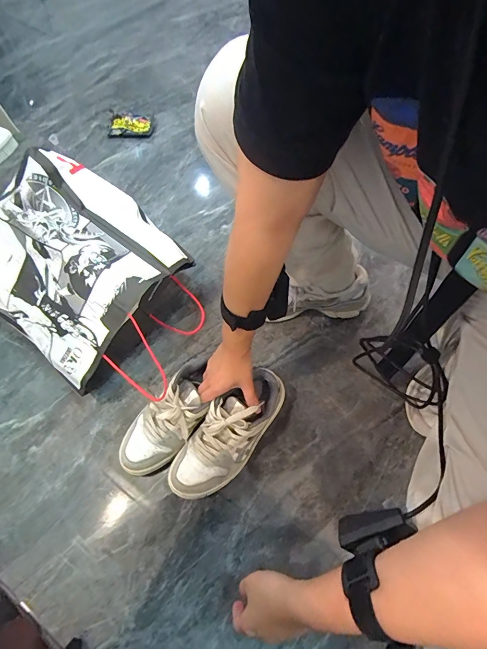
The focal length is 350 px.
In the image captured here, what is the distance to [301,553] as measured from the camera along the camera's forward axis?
56.6 cm

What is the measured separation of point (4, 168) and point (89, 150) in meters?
0.26

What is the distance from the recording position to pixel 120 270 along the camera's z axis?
0.58 metres

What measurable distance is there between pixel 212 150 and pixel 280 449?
0.50 metres

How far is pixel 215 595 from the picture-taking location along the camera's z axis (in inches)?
21.64

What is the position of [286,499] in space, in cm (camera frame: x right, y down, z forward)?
(7.3, 30.0, 60.2)

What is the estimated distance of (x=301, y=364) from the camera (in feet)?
2.26

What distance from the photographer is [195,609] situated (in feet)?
1.79

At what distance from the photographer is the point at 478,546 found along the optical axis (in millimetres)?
240

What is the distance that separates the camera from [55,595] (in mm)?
560

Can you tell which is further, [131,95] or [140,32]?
[140,32]

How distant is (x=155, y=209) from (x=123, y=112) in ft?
1.12

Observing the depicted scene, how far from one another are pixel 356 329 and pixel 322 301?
4.08 inches

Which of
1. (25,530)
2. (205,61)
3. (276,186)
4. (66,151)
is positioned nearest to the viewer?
(276,186)

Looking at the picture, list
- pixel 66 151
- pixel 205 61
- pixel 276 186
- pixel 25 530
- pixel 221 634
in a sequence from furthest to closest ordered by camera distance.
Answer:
1. pixel 205 61
2. pixel 66 151
3. pixel 25 530
4. pixel 221 634
5. pixel 276 186

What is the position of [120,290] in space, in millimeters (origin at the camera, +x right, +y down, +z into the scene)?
(-199, -55, 568)

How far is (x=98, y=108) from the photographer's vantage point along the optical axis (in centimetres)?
104.7

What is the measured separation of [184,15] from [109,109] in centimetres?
54.5

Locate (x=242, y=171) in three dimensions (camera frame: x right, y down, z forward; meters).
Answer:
(-0.001, -0.140, 0.321)

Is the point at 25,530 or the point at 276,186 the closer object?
the point at 276,186

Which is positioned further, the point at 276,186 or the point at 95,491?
the point at 95,491

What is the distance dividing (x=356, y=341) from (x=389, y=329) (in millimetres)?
78

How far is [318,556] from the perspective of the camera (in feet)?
1.85
